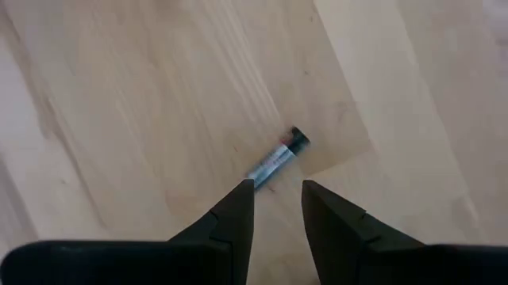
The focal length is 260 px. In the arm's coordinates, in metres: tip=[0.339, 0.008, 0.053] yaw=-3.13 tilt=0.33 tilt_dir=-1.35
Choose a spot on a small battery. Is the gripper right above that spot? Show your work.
Small battery: at (295, 141)
Going straight down, the gripper lands at: (278, 169)
Gap right in the image ≈ 0.011 m
Gap up in the image ≈ 0.019 m
Image right, in the arm's axes = (cos(yaw), sin(yaw)) = (cos(-3.13), sin(-3.13)) = (-1.000, -0.012)
Image up, in the arm's axes = (-sin(yaw), cos(yaw)) = (0.012, -1.000)
Move = gap right · image right + gap up · image up = 0.011 · (-1.000, -0.012) + 0.019 · (0.012, -1.000) = (-0.011, -0.019) m
Goal = tip + move = (0.339, 0.008) + (-0.011, -0.019) = (0.328, -0.011) m
Length of the move = √((-0.011)² + (-0.019)²) = 0.022 m
Lined up (within 0.02 m)? 0.022 ≥ 0.02, so no
